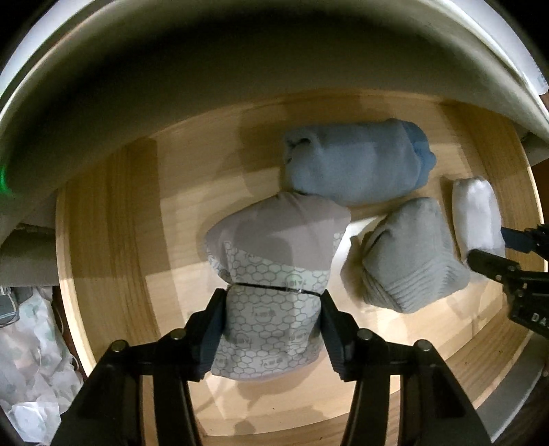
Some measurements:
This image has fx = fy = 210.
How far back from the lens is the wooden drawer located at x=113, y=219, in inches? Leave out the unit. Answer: 4.5
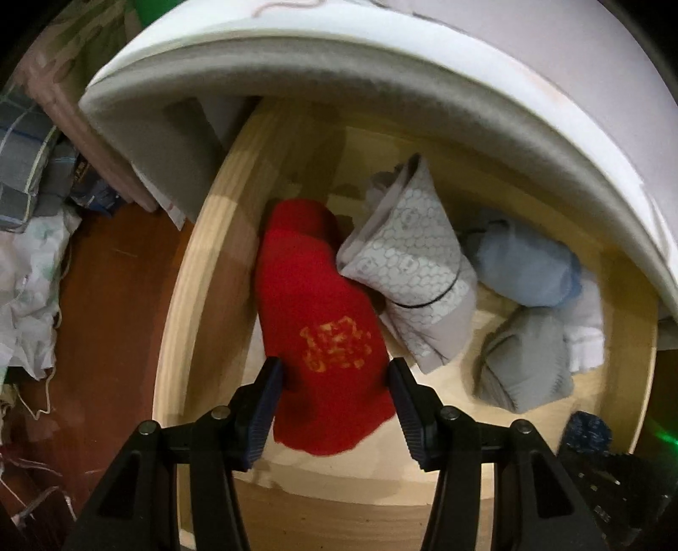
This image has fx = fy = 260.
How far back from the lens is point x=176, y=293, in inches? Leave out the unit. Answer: 3.5
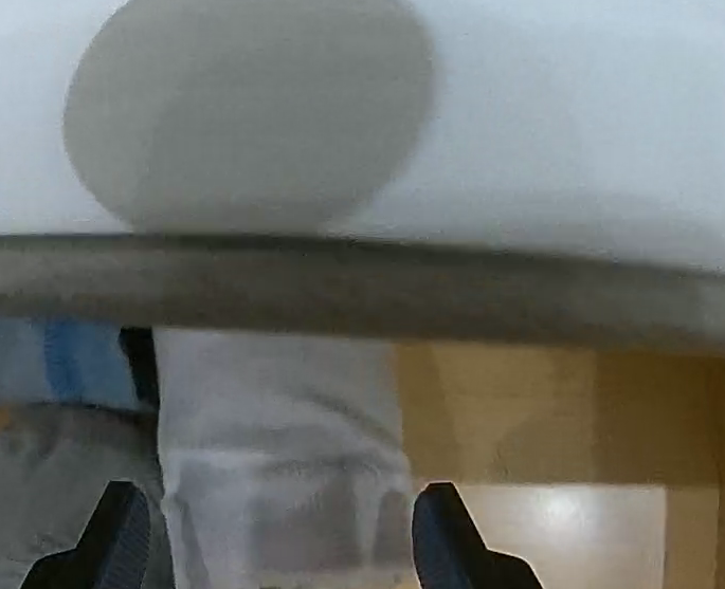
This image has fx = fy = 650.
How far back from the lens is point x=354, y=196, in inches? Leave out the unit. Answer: 2.6
